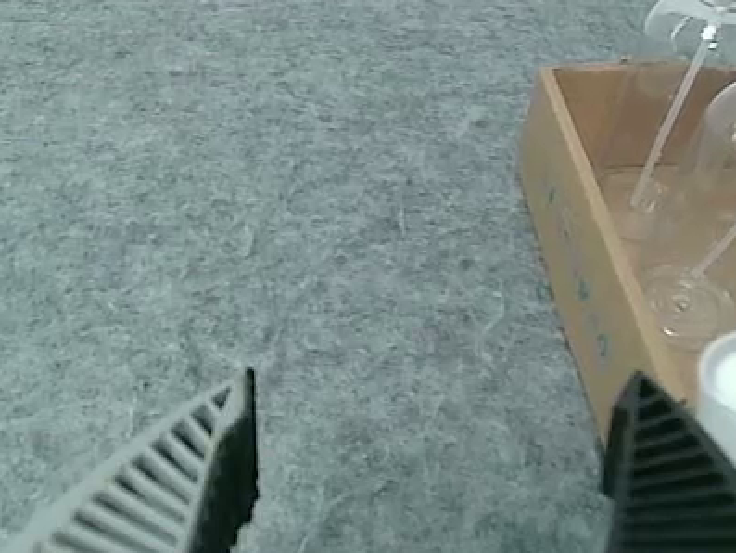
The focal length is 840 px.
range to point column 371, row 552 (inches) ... 9
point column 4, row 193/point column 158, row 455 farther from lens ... point column 4, row 193
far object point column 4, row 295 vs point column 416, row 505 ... point column 4, row 295
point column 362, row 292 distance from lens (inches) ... 11
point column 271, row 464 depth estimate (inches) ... 9
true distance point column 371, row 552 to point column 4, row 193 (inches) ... 7
